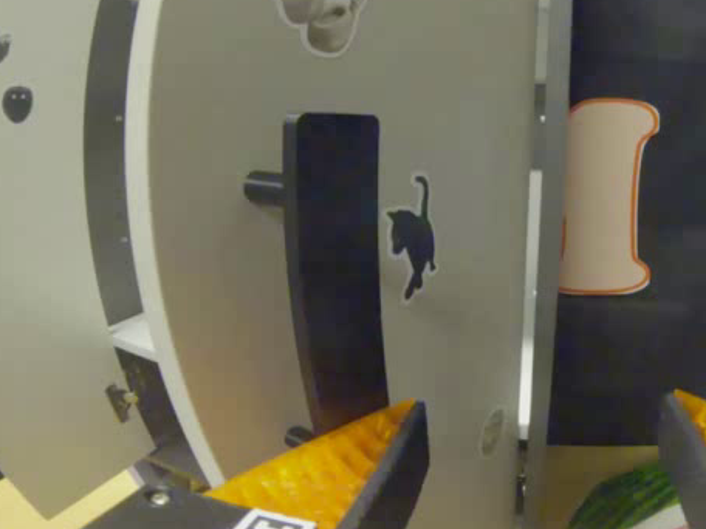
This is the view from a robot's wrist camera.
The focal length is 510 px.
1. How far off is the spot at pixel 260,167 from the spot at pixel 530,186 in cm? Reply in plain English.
Around 21.8 cm, point to point.
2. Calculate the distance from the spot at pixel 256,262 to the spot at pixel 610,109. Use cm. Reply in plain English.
About 62.6 cm apart.
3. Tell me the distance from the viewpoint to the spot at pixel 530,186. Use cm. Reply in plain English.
Looks like 29.9 cm.
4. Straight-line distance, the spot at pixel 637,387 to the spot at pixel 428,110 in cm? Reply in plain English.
Estimated: 74.0 cm.
